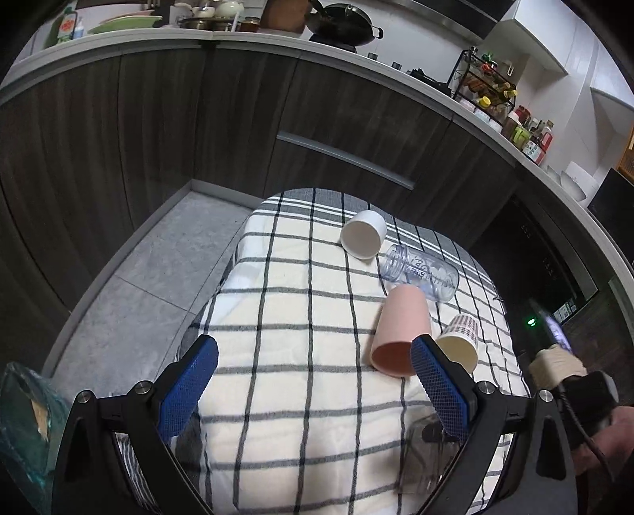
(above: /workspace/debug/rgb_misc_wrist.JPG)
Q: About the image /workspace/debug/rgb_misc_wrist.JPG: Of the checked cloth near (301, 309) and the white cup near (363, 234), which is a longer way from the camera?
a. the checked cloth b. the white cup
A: b. the white cup
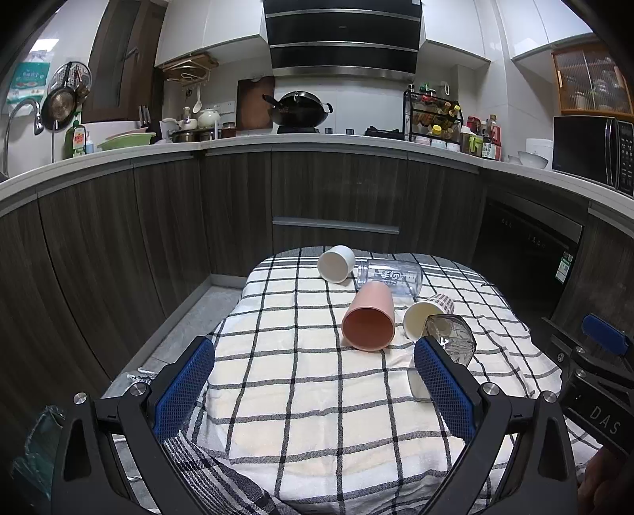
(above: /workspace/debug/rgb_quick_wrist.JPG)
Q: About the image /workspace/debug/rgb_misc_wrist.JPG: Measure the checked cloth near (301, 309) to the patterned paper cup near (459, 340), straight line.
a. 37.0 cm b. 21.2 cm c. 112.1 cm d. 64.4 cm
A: b. 21.2 cm
